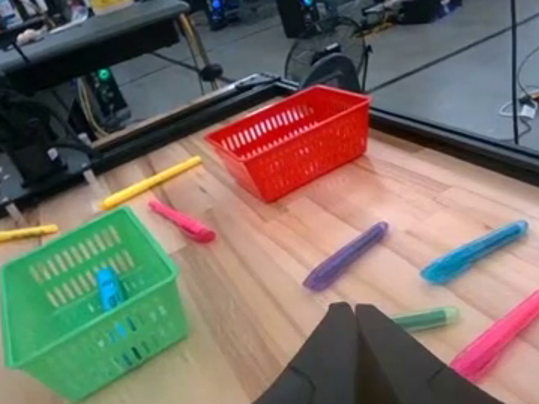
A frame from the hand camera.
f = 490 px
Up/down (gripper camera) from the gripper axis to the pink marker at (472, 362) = Down.
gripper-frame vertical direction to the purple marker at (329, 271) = Down.
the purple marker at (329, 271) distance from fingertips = 25 centimeters.
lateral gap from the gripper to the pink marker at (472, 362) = Right: 8 centimeters.
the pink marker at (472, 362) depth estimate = 26 centimeters.
